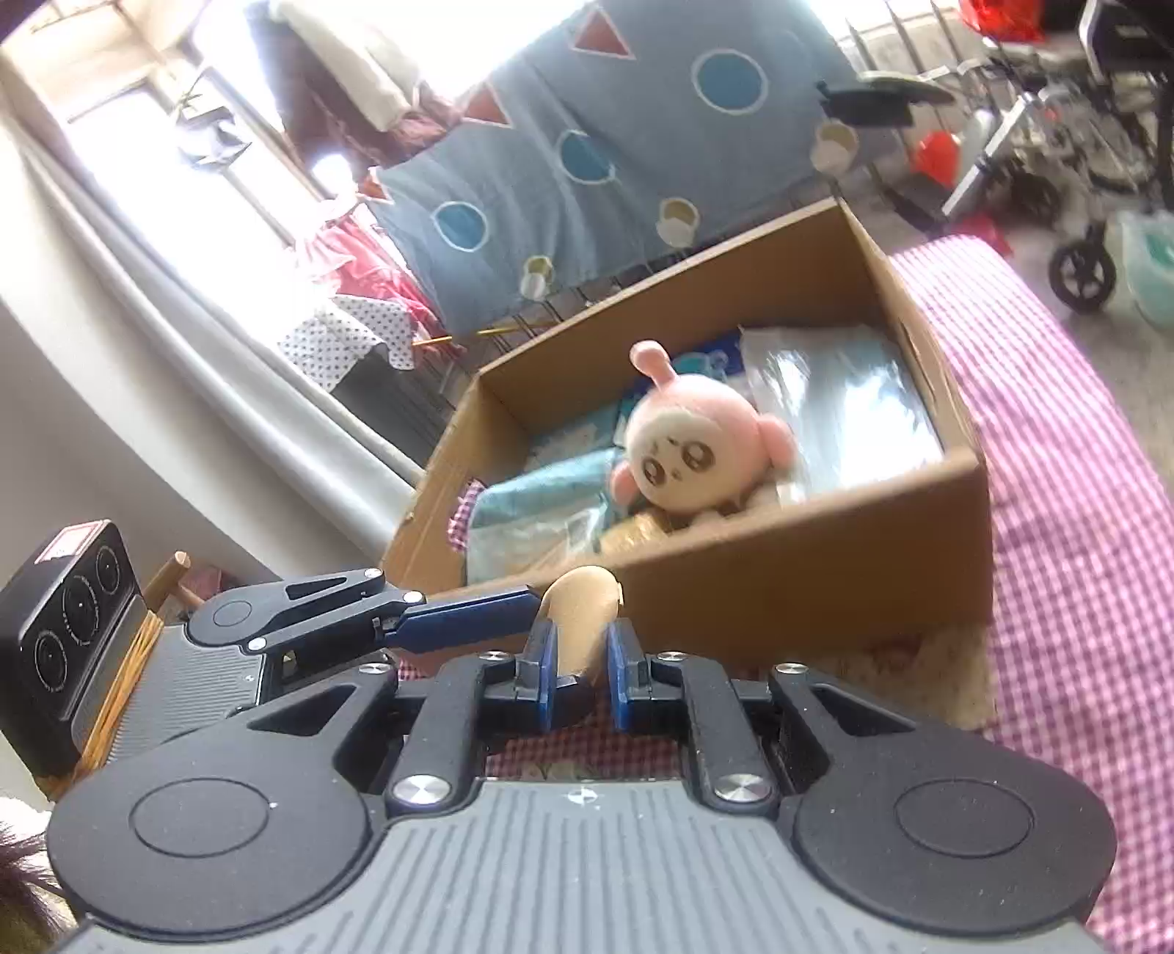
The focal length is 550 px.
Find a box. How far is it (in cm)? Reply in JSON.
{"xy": [870, 564], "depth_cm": 19.1}
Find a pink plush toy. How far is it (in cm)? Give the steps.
Pixel: (703, 448)
Edge pixels: (628, 422), (794, 448)
Apparent size = √((794 − 628)² + (448 − 422)²) = 168 px
True size ≈ 10.5 cm
Depth = focal length × true size ÷ apparent size = 550 × 10.5 ÷ 168 = 34.4 cm
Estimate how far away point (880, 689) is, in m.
0.226
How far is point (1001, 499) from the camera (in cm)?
24.0
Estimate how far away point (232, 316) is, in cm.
105.5
